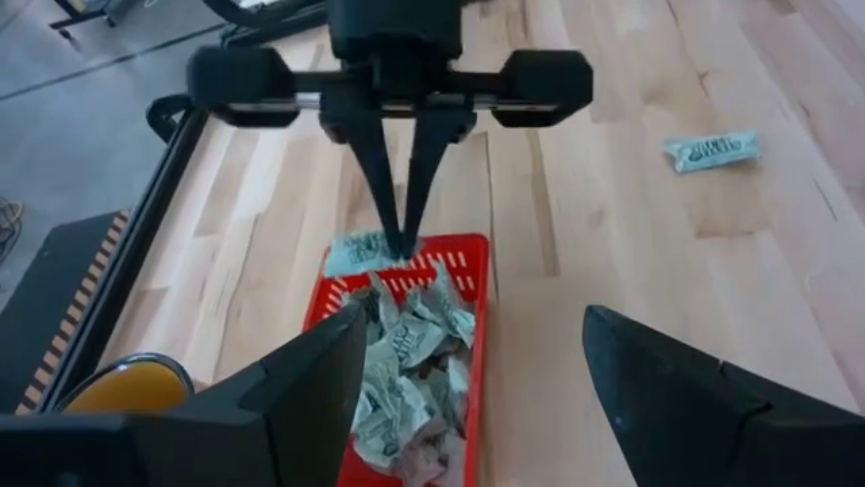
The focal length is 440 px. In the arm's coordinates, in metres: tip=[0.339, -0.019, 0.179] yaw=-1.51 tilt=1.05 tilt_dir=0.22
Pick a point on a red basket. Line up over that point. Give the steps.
Red basket: at (461, 250)
Where the gripper would land: (540, 472)
Error right in the image ~ -0.027 m
Error up in the image ~ 0.117 m
Image right, in the arm's axes = (cos(yaw), sin(yaw)) = (cos(-1.51), sin(-1.51)) = (0.061, -0.998)
Image up, in the arm's axes = (-sin(yaw), cos(yaw)) = (0.998, 0.061)
Move = error right * image right + error up * image up = -0.027 * (0.061, -0.998) + 0.117 * (0.998, 0.061) = (0.115, 0.034) m
Goal = tip + move = (0.339, -0.019) + (0.115, 0.034) = (0.454, 0.015) m
Length of the move = sqrt(0.115**2 + 0.034**2) = 0.120 m
Already lined up (within 0.02 m)? 0.120 >= 0.02, so no
